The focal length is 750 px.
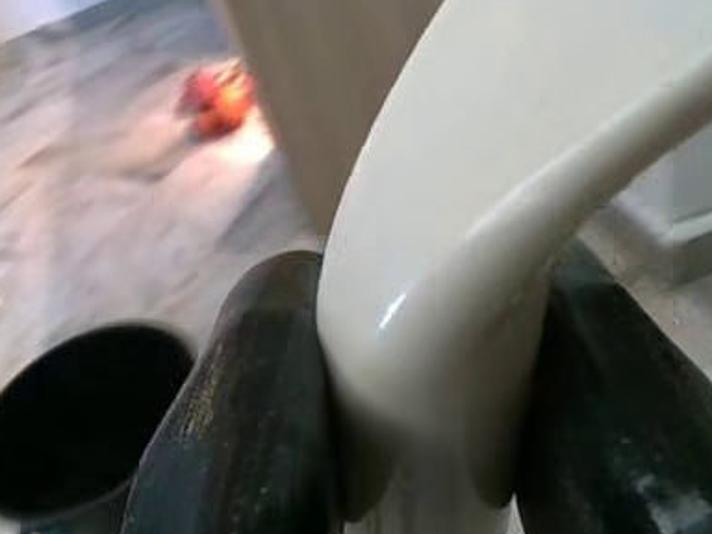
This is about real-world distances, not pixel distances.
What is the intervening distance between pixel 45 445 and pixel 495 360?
3.235ft

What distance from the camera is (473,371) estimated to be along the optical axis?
0.062m

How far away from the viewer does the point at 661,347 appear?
0.231ft

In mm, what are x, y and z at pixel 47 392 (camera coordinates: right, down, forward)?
(-391, 158, 929)

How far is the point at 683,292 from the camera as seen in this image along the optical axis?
3.558 ft

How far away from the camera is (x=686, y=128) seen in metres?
0.088

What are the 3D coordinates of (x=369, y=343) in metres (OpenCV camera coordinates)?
(0.001, 0.006, 0.063)

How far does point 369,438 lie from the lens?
0.069 meters

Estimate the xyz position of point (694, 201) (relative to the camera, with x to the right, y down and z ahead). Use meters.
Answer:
(0.446, -0.087, 1.020)

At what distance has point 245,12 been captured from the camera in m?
1.159

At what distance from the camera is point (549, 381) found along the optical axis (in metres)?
0.066

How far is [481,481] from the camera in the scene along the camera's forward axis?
0.073 m

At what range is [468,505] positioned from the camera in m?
0.077
